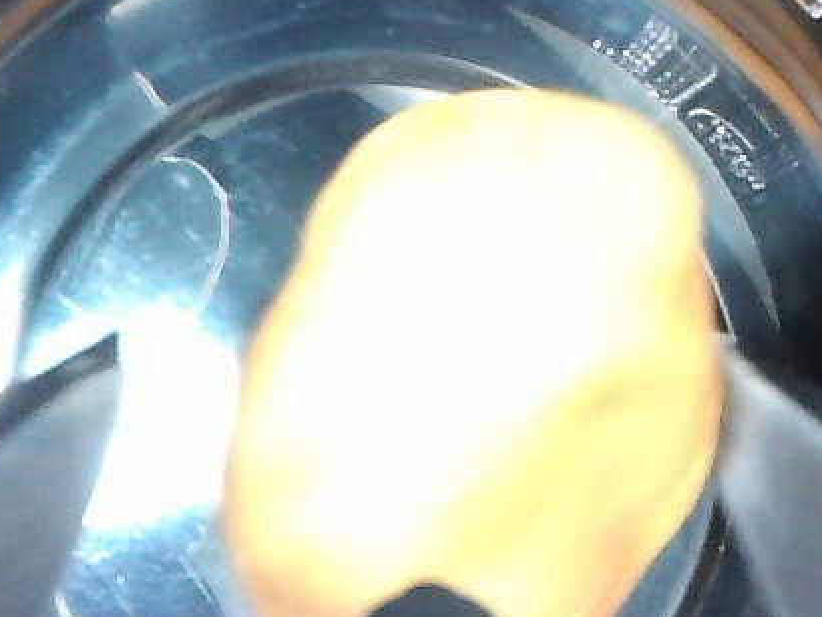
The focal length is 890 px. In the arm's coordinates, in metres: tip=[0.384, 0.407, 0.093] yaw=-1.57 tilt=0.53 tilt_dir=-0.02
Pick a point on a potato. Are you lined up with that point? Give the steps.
Potato: at (480, 373)
Going straight down, the gripper lands at: (414, 353)
Error right in the image: about 0.006 m
Error up in the image: about -0.001 m
Image right, in the arm's axes = (cos(yaw), sin(yaw)) = (cos(-1.57), sin(-1.57)) = (0.001, -1.000)
Image up, in the arm's axes = (-sin(yaw), cos(yaw)) = (1.000, 0.001)
Move = error right * image right + error up * image up = 0.006 * (0.001, -1.000) + (-0.001) * (1.000, 0.001) = (-0.001, -0.006) m
Goal = tip + move = (0.384, 0.407) + (-0.001, -0.006) = (0.383, 0.401) m
Distance to move = sqrt((-0.001)^2 + (-0.006)^2) = 0.006 m
Lined up (within 0.02 m)? 0.006 < 0.02, so yes
